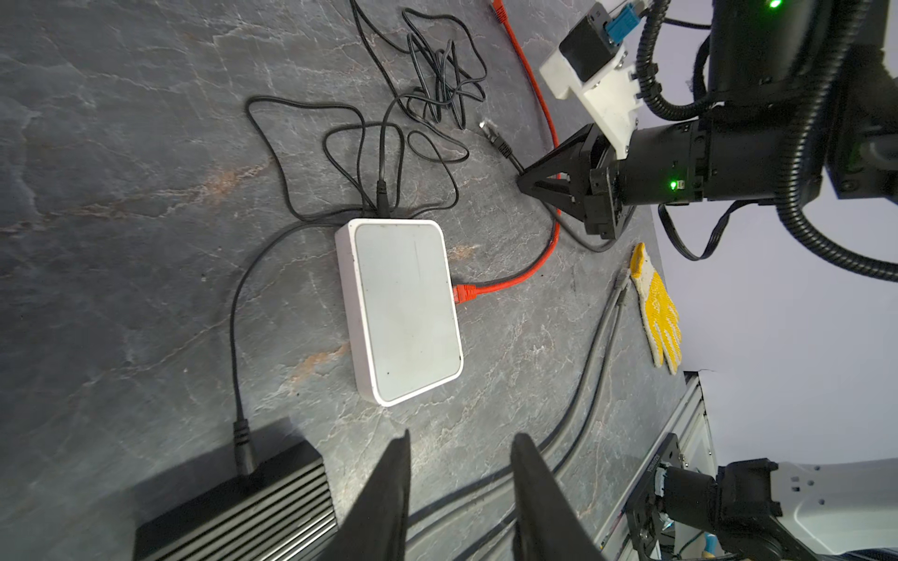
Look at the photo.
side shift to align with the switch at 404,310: left by 2.9 centimetres
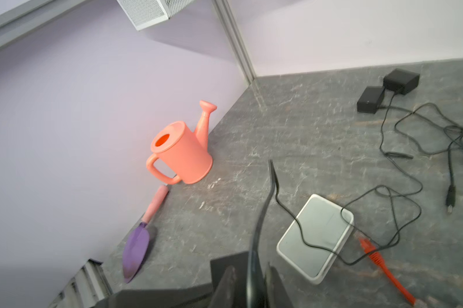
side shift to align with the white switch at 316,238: right by 9.5 centimetres
